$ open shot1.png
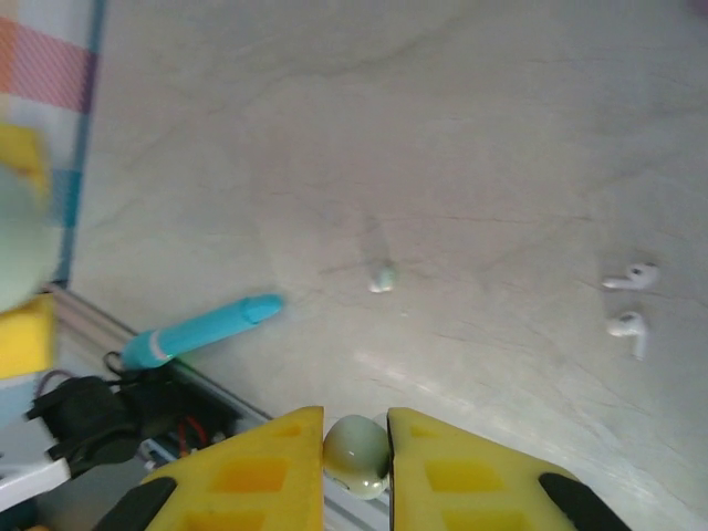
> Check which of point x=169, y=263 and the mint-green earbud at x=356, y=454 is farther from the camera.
Point x=169, y=263, by depth.
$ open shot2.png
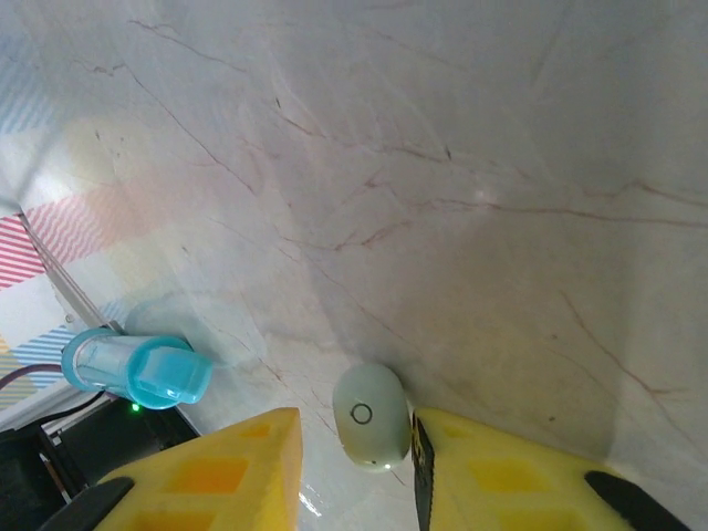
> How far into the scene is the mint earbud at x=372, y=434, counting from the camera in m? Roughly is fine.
Approximately 0.09 meters.
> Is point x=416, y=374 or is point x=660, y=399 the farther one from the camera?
That's point x=416, y=374.
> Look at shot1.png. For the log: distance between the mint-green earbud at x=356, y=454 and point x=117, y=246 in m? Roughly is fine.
The distance is about 0.59 meters.
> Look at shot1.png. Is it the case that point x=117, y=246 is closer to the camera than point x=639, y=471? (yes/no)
no
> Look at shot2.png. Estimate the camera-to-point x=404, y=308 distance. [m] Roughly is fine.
Roughly 0.08 meters from the viewpoint.
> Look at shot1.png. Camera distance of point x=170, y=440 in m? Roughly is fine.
I'd estimate 0.51 meters.
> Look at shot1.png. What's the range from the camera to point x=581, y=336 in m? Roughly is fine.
About 0.32 meters.
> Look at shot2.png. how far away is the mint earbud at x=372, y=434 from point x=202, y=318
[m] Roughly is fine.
Estimated: 0.10 meters.
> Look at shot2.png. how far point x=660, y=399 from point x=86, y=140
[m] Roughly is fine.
My estimate is 0.20 meters.
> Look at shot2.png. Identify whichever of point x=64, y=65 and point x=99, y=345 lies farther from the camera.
Point x=99, y=345 is more distant.
